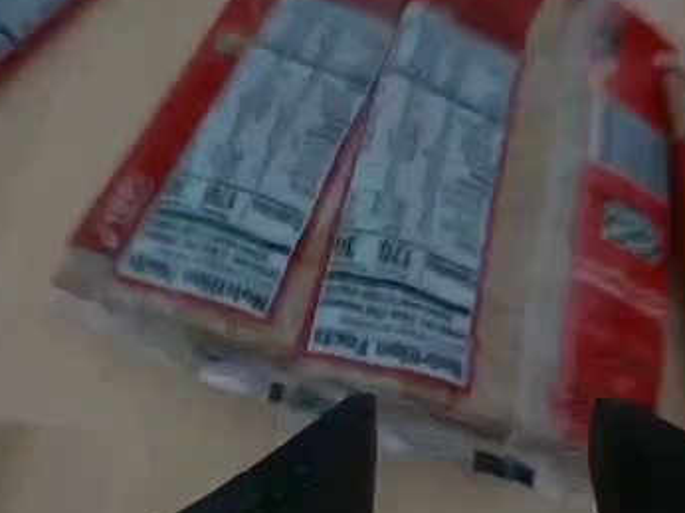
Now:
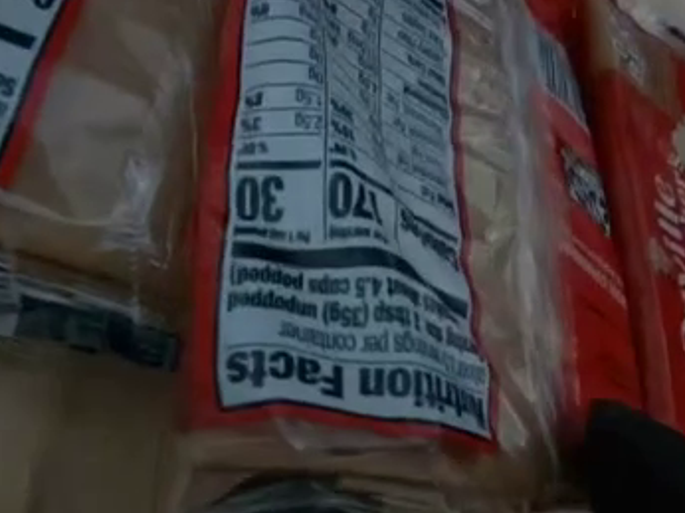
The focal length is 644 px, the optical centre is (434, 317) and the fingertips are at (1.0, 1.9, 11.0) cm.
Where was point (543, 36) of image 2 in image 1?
[621, 126]
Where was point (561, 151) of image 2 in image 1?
[603, 204]
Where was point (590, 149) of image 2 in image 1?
[663, 199]
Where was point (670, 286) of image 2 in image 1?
out of view
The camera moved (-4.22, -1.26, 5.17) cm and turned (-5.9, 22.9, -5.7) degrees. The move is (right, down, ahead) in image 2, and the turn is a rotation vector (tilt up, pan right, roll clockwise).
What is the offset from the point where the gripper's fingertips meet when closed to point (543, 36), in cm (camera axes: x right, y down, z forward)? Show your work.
Match in image 1: (621, 126)
Lens distortion: small
With the camera's turn undone = (621, 126) rotated by (5.9, -22.9, 5.7) degrees = (382, 67)
Parallax in x = 382 - 543 = -161 px
Pixels from centre = 382 - 434 = -52 px
Depth = (focal length × move right - pixels from centre × move ahead) / parallax = (644 × (-4.22) - (-52) × 5.17) / (-161) = (-2717.68 - (-268.84)) / (-161) = -2448.84 / (-161) = 15.2 cm
Right of the camera = (x - centre x) × depth / focal length = (543 - 434) × 15.2 / 644 = 2.6 cm
Down from the camera = (y - centre y) × depth / focal length = (36 - 317) × 15.2 / 644 = -6.6 cm
From the fingertips = (right, down, depth) - fingertips = (2.6, -6.6, 15.2) - (1.0, 1.9, 11.0) = (1.6, -8.5, 4.2) cm
Between the fingers? no
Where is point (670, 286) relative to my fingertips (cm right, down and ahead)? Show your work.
Match in image 1: out of view, so can't triangulate
Depth ≈ 15.8 cm
Right of the camera = (x - centre x) × depth / focal length = (670 - 434) × 15.8 / 644 = 5.8 cm
Down from the camera = (y - centre y) × depth / focal length = (286 - 317) × 15.8 / 644 = -0.8 cm
From the fingertips = (right, down, depth) - fingertips = (5.8, -0.8, 15.8) - (1.0, 1.9, 11.0) = (4.8, -2.7, 4.8) cm
Between the fingers? no
